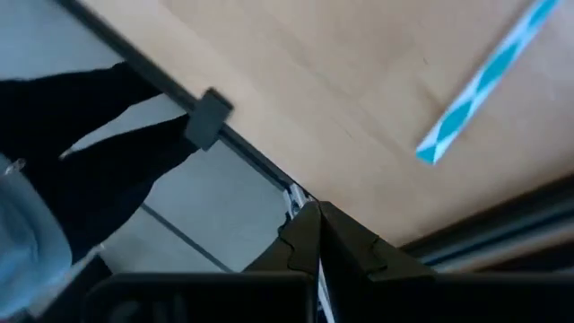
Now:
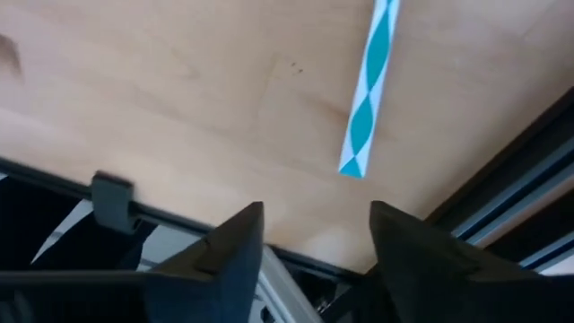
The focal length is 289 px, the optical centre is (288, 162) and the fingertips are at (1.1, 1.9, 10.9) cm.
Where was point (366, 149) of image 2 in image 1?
[448, 141]
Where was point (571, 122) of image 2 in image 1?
out of view
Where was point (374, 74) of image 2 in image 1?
[487, 83]
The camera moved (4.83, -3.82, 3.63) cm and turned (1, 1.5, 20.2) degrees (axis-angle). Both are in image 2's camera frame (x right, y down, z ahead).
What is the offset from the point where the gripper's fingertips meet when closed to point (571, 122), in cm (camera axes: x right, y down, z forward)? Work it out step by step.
In image 1: out of view, so can't triangulate
Depth ≈ 13.3 cm
Right of the camera ≈ 13.2 cm
Down from the camera ≈ -1.9 cm
From the fingertips = (right, down, depth) - fingertips = (13.2, -1.9, 13.3) - (1.1, 1.9, 10.9) = (12.1, -3.8, 2.4) cm
Would closing now pinch that exact spot? no
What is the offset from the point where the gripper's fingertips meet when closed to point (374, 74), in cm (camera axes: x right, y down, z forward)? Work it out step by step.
In image 1: (487, 83)
Lens distortion: small
With the camera's turn undone = (487, 83) rotated by (-1, -1.5, -20.2) degrees = (437, 29)
Shift in x = 437 - 374 = 63 px
Pixels from centre = 437 - 288 = 149 px
Depth = (focal length × move right - pixels from centre × move ahead) / shift = (289 × 4.83 - 149 × 3.63) / 63 = (1395.87 - 540.87) / 63 = 855 / 63 = 13.6 cm
Right of the camera = (x - centre x) × depth / focal length = (374 - 288) × 13.6 / 289 = 4.0 cm
Down from the camera = (y - centre y) × depth / focal length = (74 - 162) × 13.6 / 289 = -4.1 cm
From the fingertips = (right, down, depth) - fingertips = (4.0, -4.1, 13.6) - (1.1, 1.9, 10.9) = (2.9, -6.0, 2.7) cm
Would closing now pinch that exact spot? no
